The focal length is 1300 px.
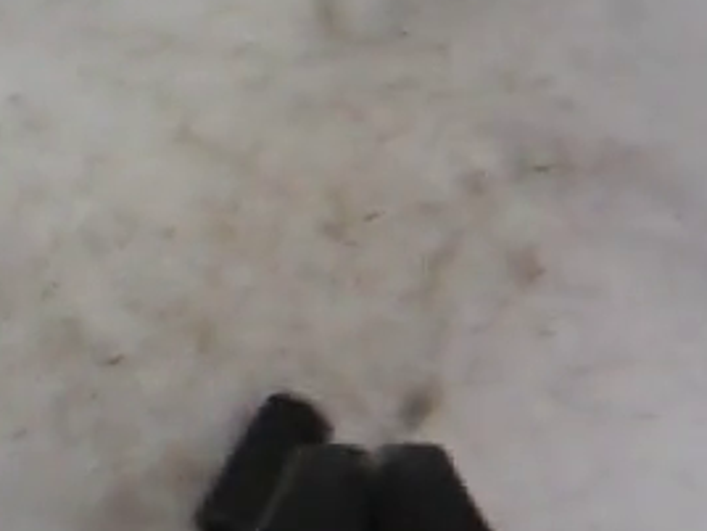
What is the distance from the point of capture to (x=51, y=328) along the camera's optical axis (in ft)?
0.998

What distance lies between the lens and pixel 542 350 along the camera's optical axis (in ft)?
1.154

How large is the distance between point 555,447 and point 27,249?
0.142m

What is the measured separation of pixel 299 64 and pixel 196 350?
9.4cm

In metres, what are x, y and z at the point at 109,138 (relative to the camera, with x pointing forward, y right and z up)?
(0.332, -0.063, 0.033)

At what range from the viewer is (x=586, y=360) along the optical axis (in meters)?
0.356

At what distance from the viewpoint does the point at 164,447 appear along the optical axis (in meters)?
0.302

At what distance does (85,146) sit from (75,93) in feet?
0.052

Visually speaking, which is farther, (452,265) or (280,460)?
(452,265)

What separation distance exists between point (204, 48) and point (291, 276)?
0.071m

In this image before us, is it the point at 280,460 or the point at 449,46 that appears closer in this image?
the point at 280,460

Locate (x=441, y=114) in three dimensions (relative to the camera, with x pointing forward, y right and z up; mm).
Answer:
(375, 26, 44)

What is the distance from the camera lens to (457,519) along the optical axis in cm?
10.2

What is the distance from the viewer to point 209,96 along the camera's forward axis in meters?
0.349

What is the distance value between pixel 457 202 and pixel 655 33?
0.353 feet

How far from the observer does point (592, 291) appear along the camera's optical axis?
1.203 feet

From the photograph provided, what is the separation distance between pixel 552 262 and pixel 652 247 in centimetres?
3.6

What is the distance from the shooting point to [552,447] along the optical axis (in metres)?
0.340

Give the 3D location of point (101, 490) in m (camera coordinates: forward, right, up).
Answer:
(0.293, -0.056, -0.049)

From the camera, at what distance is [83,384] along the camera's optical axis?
0.989ft
